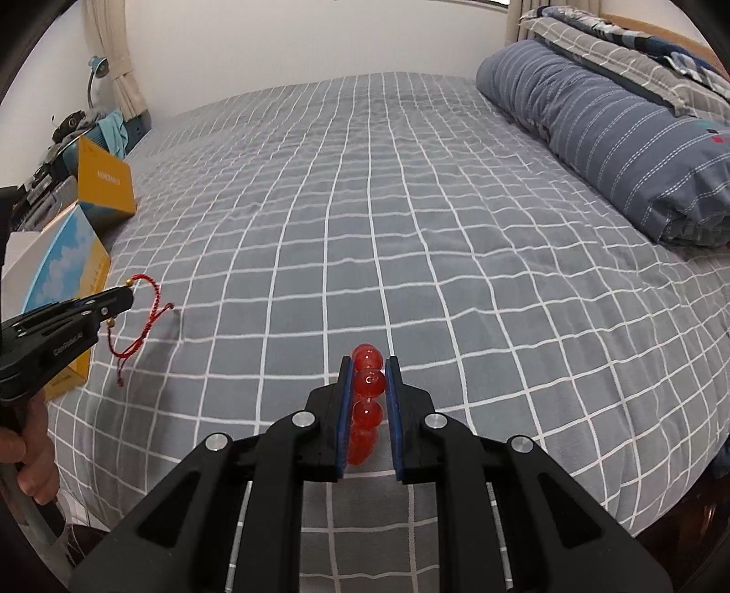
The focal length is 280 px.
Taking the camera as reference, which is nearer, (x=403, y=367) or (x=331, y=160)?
(x=403, y=367)

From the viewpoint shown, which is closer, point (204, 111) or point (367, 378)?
point (367, 378)

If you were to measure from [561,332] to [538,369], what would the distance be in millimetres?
47

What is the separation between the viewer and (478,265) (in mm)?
260

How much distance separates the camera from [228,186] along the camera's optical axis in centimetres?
41.5

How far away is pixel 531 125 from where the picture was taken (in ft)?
1.83

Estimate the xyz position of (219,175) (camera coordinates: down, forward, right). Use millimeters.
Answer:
(-240, 461, -305)

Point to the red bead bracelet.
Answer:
(367, 388)

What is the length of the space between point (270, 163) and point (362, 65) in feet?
2.59

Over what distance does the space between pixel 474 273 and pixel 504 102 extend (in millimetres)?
762

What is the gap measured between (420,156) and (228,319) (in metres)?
0.41

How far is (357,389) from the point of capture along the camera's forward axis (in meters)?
0.12

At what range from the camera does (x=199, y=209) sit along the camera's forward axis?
0.37 m

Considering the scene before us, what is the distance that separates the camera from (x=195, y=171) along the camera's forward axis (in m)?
0.51

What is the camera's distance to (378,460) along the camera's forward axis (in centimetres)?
15.4

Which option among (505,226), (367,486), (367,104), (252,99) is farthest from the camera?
(252,99)

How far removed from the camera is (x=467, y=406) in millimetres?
178

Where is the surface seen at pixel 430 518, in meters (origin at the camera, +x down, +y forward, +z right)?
(0.133, 0.128, 0.035)
